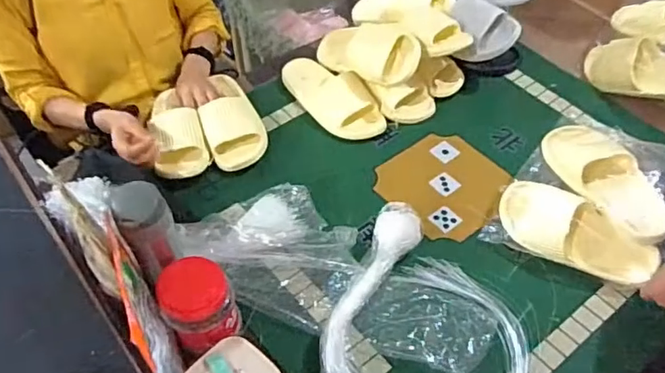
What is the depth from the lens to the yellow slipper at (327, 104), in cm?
104.5
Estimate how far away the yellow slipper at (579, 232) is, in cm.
85.1
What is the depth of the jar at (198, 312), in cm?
72.1
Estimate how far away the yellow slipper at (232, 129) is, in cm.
101.8
